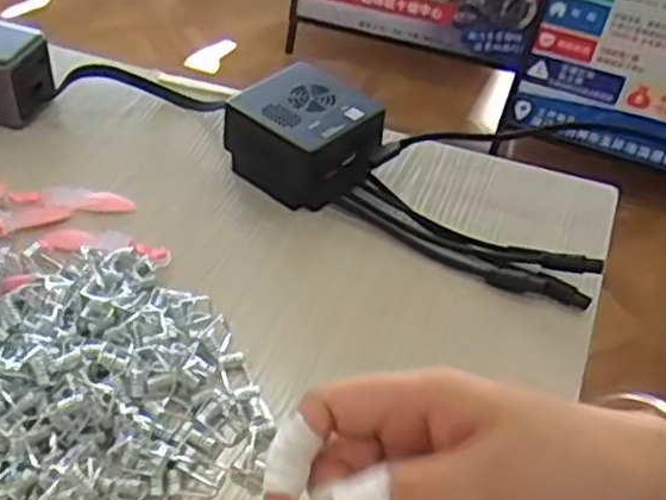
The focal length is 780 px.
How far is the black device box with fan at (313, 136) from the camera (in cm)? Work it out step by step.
Endpoints: (235, 95), (365, 173)
True span ~ 9.8 cm
Span in the image = sqrt((365 - 235)**2 + (173 - 95)**2) = 152 px
Depth = focal length * true span / span in the image = 780 * 9.8 / 152 = 50.3 cm
